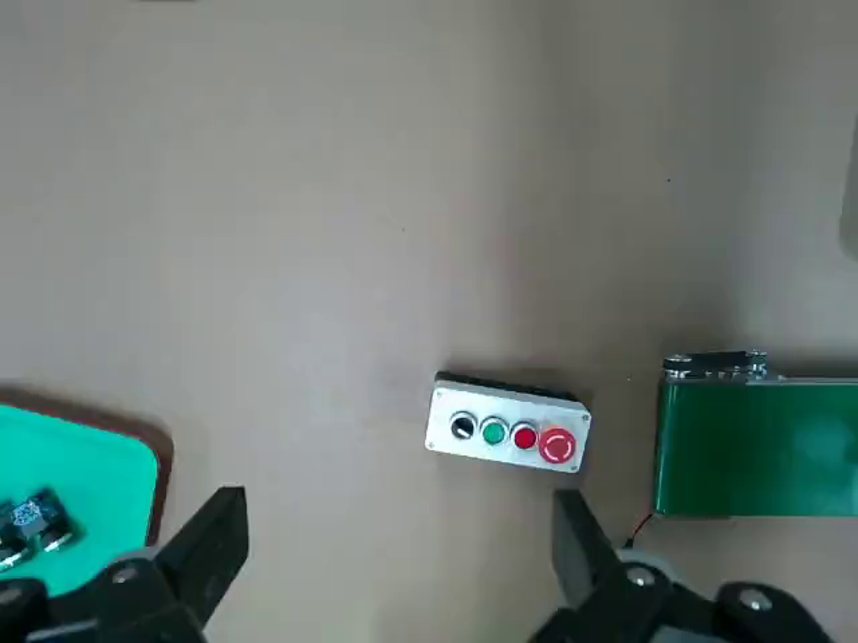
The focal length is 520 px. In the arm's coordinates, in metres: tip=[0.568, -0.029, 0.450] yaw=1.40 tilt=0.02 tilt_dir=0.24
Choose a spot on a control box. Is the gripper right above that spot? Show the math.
Control box: at (480, 418)
Where the gripper would land: (427, 316)
Offset right in the image: about 0.056 m
Offset up in the image: about -0.103 m
Image right, in the arm's axes = (cos(yaw), sin(yaw)) = (cos(1.40), sin(1.40)) = (0.170, 0.985)
Image up, in the arm's axes = (-sin(yaw), cos(yaw)) = (-0.985, 0.170)
Move = offset right * image right + offset up * image up = 0.056 * (0.170, 0.985) + (-0.103) * (-0.985, 0.170) = (0.111, 0.038) m
Target = tip + move = (0.568, -0.029) + (0.111, 0.038) = (0.679, 0.009) m
Length of the move = sqrt(0.111^2 + 0.038^2) = 0.117 m
Lined up (within 0.02 m)? 0.117 >= 0.02, so no
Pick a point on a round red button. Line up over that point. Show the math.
Round red button: at (555, 442)
Where the gripper would land: (427, 316)
Offset right in the image: about 0.133 m
Offset up in the image: about -0.122 m
Image right, in the arm's axes = (cos(yaw), sin(yaw)) = (cos(1.40), sin(1.40)) = (0.170, 0.985)
Image up, in the arm's axes = (-sin(yaw), cos(yaw)) = (-0.985, 0.170)
Move = offset right * image right + offset up * image up = 0.133 * (0.170, 0.985) + (-0.122) * (-0.985, 0.170) = (0.143, 0.110) m
Target = tip + move = (0.568, -0.029) + (0.143, 0.110) = (0.711, 0.081) m
Length of the move = sqrt(0.143^2 + 0.110^2) = 0.180 m
Lined up already (within 0.02 m)? 0.180 >= 0.02, so no
